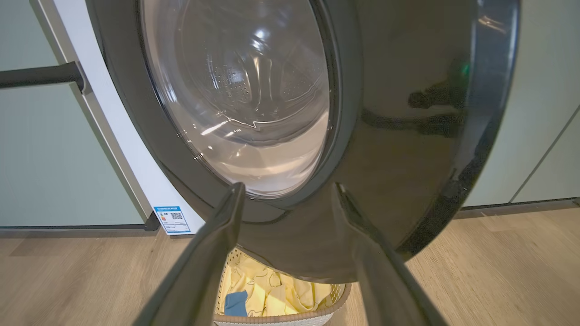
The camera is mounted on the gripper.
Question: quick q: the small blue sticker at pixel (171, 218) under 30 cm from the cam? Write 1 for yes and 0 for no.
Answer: 0

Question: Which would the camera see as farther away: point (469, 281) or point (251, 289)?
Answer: Point (469, 281)

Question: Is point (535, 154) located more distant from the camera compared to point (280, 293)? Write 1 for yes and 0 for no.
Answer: 1

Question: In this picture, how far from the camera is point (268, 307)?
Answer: Approx. 44.5 cm

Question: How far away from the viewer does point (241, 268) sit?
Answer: Approx. 49.1 cm

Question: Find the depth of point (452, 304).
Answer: Approx. 50.5 cm

